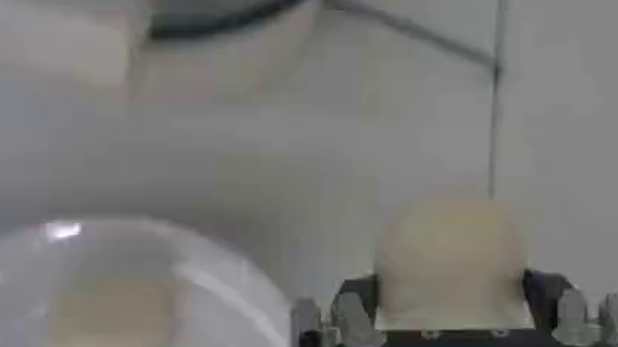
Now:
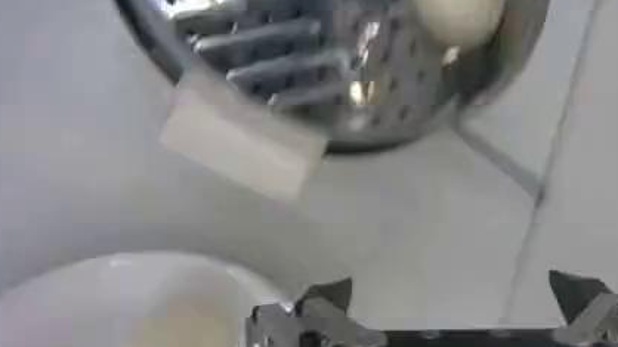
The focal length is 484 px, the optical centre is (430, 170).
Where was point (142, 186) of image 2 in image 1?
[12, 159]
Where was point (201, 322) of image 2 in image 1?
[130, 291]
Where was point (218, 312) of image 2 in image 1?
[146, 275]
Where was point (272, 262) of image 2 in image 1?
[199, 207]
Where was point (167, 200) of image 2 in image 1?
[49, 167]
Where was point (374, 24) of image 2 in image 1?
out of view
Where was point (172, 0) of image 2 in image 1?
out of view
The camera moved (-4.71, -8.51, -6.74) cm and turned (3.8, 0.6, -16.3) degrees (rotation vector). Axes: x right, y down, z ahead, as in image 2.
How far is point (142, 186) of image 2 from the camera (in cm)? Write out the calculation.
In image 1: (12, 159)
Lens distortion: too large to triangulate
Depth by eye ≈ 41.1 cm
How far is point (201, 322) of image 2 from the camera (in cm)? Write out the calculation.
In image 1: (130, 291)
Lens distortion: small
Corrected for the turn = (130, 291) rotated by (-3.8, -0.6, 16.3) degrees = (92, 234)
Parallax in x = 92 - 201 = -109 px
Pixels from centre = 92 - 430 = -338 px
Depth = (focal length * move right - pixels from centre * move ahead) / parallax = (484 * (-4.71) - (-338) * (-6.74)) / (-109) = (-2279.64 - 2278.12) / (-109) = -4557.76 / (-109) = 41.8 cm
